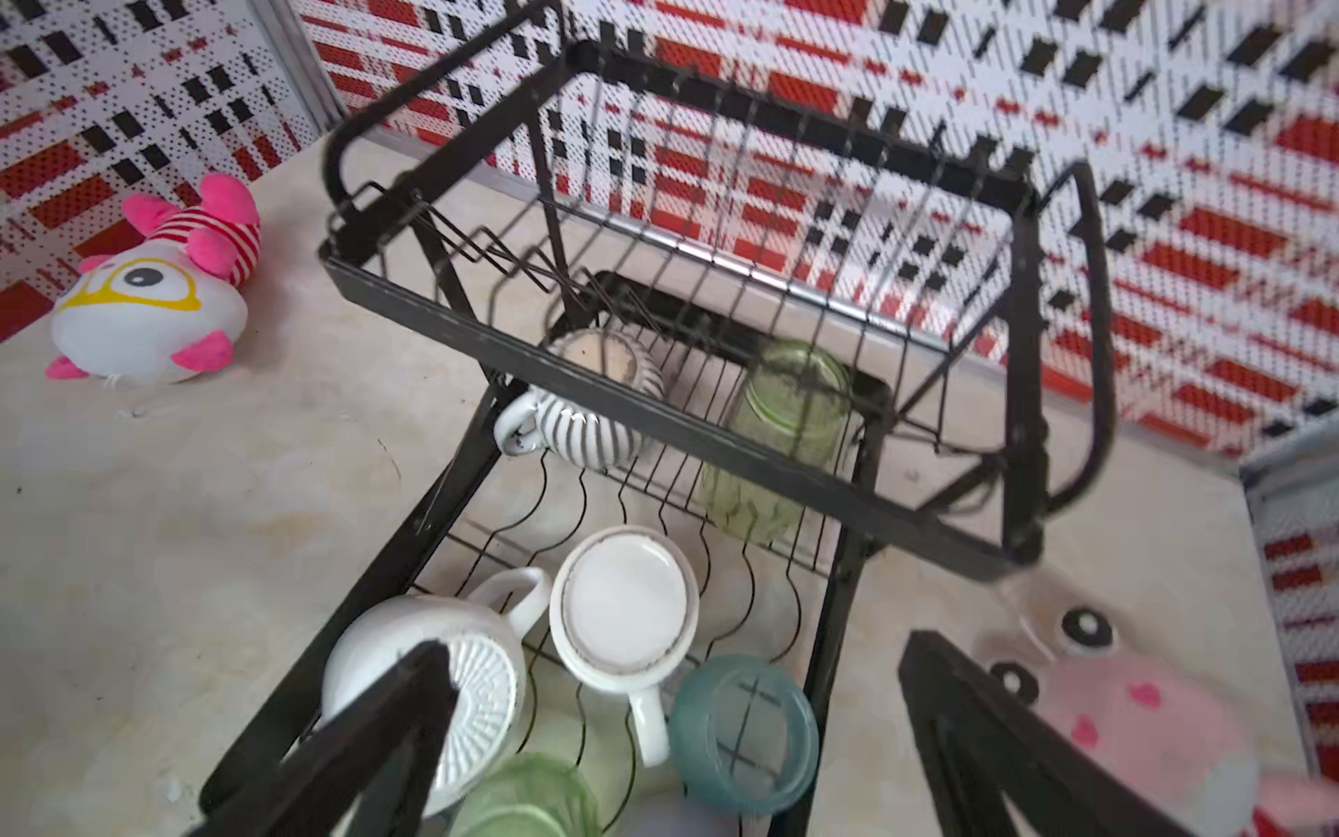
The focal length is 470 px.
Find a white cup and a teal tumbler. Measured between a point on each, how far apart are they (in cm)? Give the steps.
White cup: at (625, 585), depth ≈ 26.4 cm
Teal tumbler: at (741, 719), depth ≈ 22.3 cm
Difference across the image ≈ 7.5 cm
Depth difference = 26.4 - 22.3 = 4.1 cm
Total distance = sqrt(difference across the image^2 + depth difference^2) = sqrt(7.5^2 + 4.1^2) = 8.5 cm
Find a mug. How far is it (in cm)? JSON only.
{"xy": [597, 443], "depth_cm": 34.0}
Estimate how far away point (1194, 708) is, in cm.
27.0
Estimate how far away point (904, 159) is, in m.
0.251
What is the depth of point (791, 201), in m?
0.522
